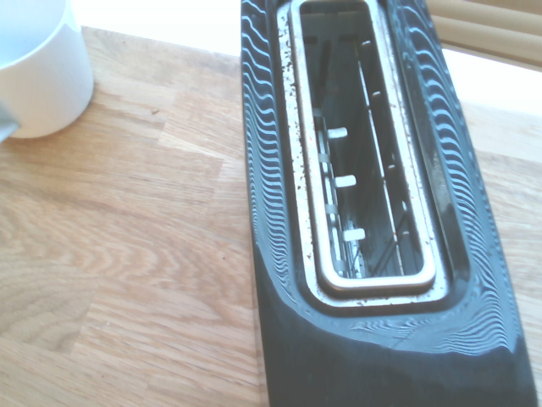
> Taking point (311, 275) as the reference, how far behind it is point (490, 70) in depth?
A) 41.5 cm B) 129.9 cm C) 73.4 cm D) 23.5 cm
D
> Taking point (328, 200) as the reference, how far behind it is point (528, 183) in depth?
A) 5.6 cm B) 30.7 cm C) 9.9 cm D) 17.4 cm
D
> Looking at this photo, what's the depth of point (434, 370)?
A) 32.9 cm B) 15.2 cm C) 7.0 cm D) 71.2 cm
B
> What's the distance between point (528, 183) and point (434, 370)?
A) 25.3 cm B) 59.0 cm C) 38.6 cm
A
> How far is point (523, 345) from where the picture was taken?
A) 15.7 cm B) 26.4 cm
A
> For the log: distance between point (311, 275) and point (523, 345)?
A) 3.2 cm B) 14.0 cm C) 6.7 cm
C
> Find the distance between point (442, 393) and the camera.
A) 7.0 cm B) 15.0 cm
B
